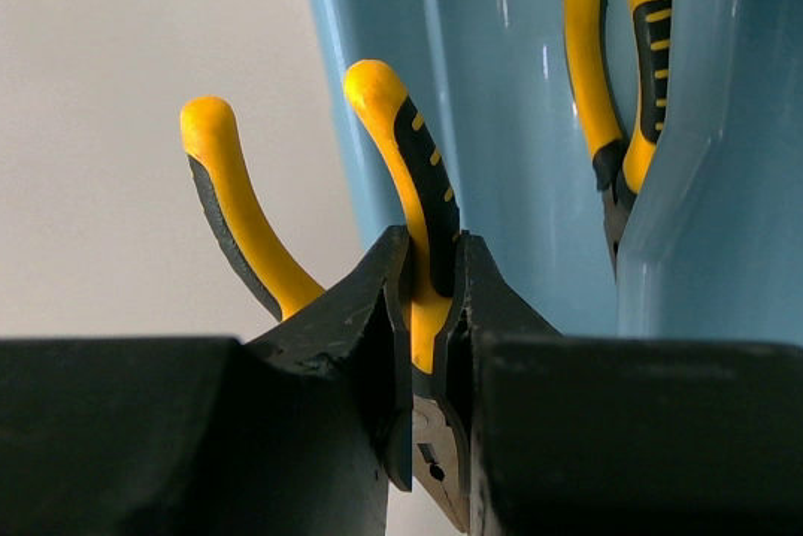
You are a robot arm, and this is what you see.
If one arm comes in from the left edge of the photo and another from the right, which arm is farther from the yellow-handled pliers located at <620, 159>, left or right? left
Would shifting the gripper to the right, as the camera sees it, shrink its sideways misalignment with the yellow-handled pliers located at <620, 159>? yes
